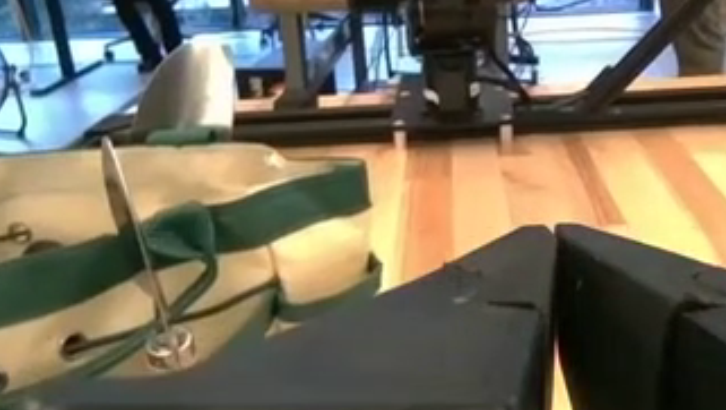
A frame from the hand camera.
What is the distance between the camera and pixel <349, 207>? 32.0 cm
What distance is there between pixel <349, 207> and pixel <64, 352>? 11.7 cm
How far is pixel <116, 75> away from pixel <457, 89>? 415.0 cm
